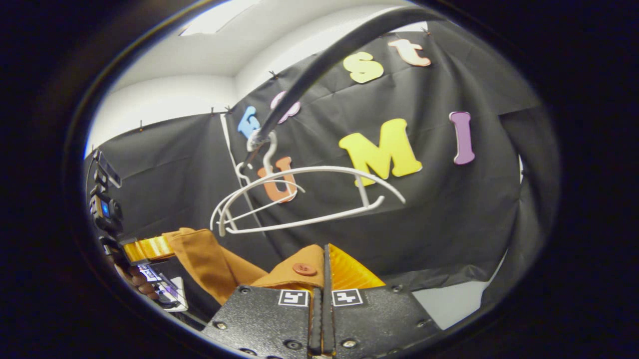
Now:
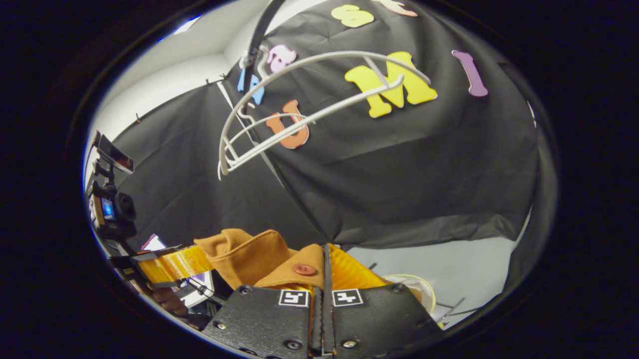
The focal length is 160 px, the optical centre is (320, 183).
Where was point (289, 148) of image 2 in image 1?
[275, 202]
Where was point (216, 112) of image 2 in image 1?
[213, 147]
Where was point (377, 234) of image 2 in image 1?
hidden
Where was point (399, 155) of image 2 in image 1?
[377, 221]
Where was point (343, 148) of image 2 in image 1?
[326, 210]
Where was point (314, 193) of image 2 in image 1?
[292, 246]
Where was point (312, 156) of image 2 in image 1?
[295, 213]
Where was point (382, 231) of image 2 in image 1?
hidden
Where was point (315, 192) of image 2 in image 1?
[293, 246]
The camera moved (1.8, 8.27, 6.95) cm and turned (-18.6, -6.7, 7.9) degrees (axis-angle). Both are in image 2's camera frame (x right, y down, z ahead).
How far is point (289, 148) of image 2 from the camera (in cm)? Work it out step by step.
Match in image 1: (275, 202)
Lens distortion: small
With the camera's turn undone = (275, 202) rotated by (18.6, 6.7, -7.9) degrees = (294, 154)
Parallax in y = 154 - 148 = 6 px, too small to triangulate
Depth ≈ 97.0 cm
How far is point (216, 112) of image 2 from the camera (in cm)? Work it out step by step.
Match in image 1: (213, 147)
Lens distortion: too large to triangulate
Depth ≈ 77.4 cm
